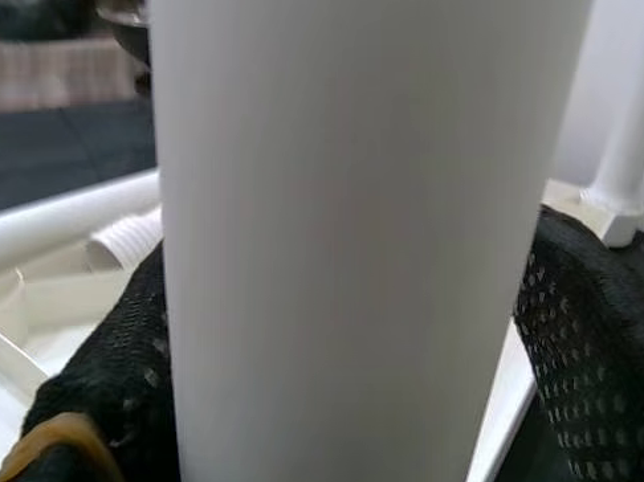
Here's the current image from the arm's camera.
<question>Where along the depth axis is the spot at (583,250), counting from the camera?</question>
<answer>It's about 7.1 cm away.</answer>
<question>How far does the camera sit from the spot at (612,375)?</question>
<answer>The depth is 6.1 cm.</answer>
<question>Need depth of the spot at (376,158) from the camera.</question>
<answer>Estimated at 5.0 cm.</answer>
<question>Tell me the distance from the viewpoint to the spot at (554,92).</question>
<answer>It's about 5.3 cm away.</answer>
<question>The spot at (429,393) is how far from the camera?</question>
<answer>It's about 5.7 cm away.</answer>
